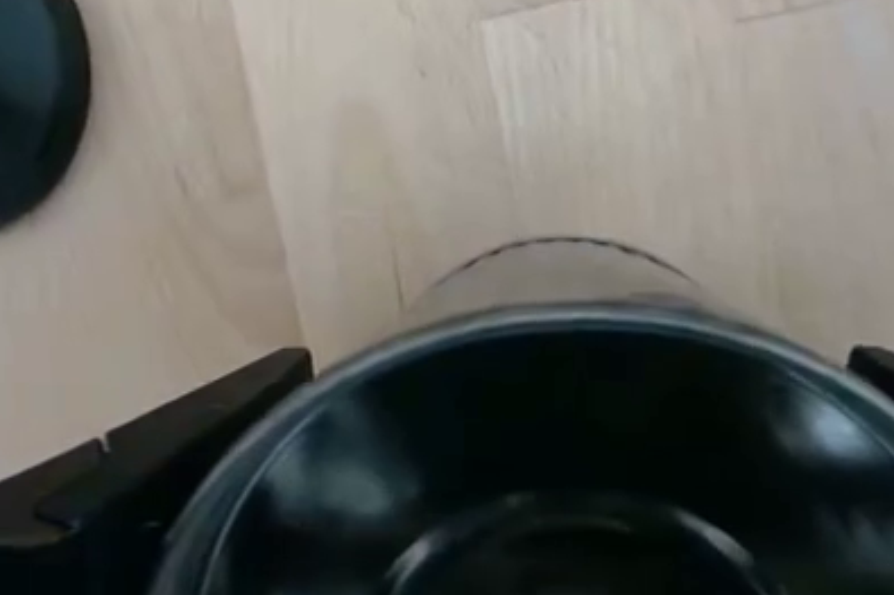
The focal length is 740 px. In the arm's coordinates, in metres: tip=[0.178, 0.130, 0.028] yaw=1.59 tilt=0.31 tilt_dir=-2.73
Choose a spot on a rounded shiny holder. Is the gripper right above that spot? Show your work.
Rounded shiny holder: at (603, 462)
Going straight down, the gripper lands at: (578, 375)
Error right in the picture: about 0.004 m
Error up in the picture: about -0.005 m
Picture right, in the arm's axes = (cos(yaw), sin(yaw)) = (cos(1.59), sin(1.59)) = (-0.019, 1.000)
Picture up, in the arm's axes = (-sin(yaw), cos(yaw)) = (-1.000, -0.019)
Move = error right * picture right + error up * picture up = 0.004 * (-0.019, 1.000) + (-0.005) * (-1.000, -0.019) = (0.005, 0.004) m
Goal = tip + move = (0.178, 0.130) + (0.005, 0.004) = (0.183, 0.134) m
Length of the move = sqrt(0.005^2 + 0.004^2) = 0.006 m
Lined up (within 0.02 m)? 0.006 < 0.02, so yes
